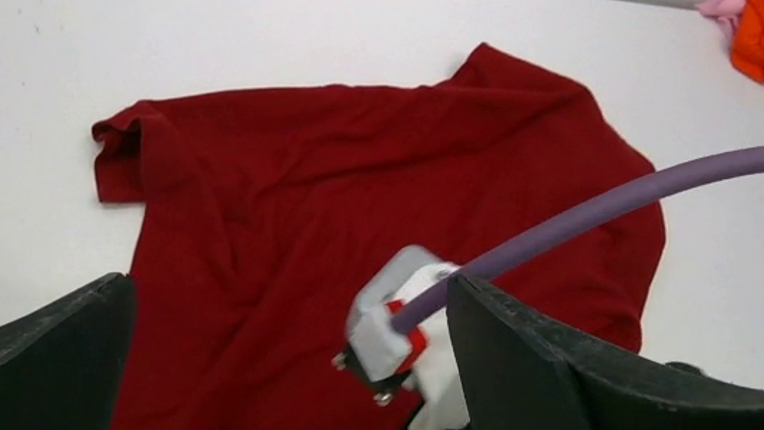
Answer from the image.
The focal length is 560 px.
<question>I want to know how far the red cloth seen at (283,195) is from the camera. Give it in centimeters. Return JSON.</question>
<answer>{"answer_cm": 44.6}</answer>
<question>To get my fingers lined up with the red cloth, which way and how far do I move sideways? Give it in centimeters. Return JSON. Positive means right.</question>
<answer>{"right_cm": -1.8}</answer>
